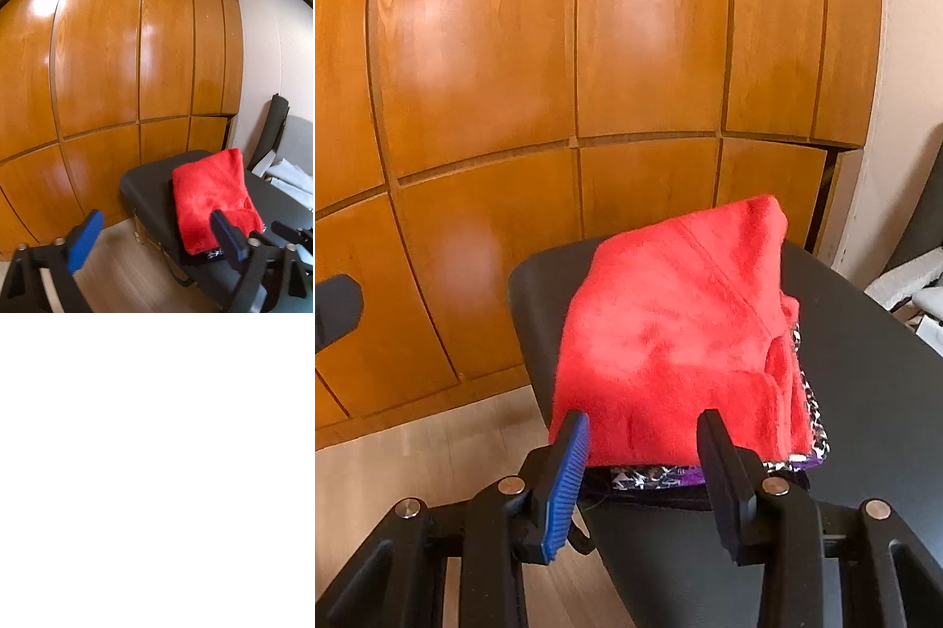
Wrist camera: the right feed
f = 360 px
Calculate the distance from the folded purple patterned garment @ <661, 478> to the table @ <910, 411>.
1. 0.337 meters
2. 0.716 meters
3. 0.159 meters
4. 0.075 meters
1. 0.337 meters

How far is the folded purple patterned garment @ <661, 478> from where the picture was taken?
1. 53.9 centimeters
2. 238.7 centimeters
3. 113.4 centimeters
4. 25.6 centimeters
4. 25.6 centimeters

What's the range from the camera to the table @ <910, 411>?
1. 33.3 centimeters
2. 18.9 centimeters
1. 33.3 centimeters

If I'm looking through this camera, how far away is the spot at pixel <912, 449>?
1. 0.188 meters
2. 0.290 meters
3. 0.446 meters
2. 0.290 meters

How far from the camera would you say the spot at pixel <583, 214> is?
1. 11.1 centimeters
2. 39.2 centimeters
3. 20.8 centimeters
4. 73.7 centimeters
4. 73.7 centimeters

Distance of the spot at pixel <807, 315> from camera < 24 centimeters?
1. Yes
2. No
2. No

